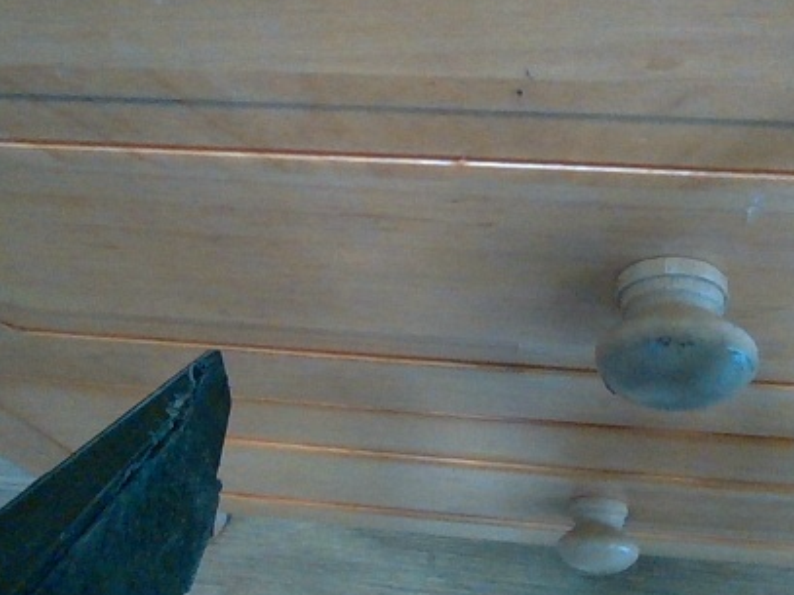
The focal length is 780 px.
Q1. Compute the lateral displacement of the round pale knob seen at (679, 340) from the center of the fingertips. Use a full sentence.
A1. To be in line with the round pale knob seen at (679, 340), the fingertips should slide 25 mm to the right.

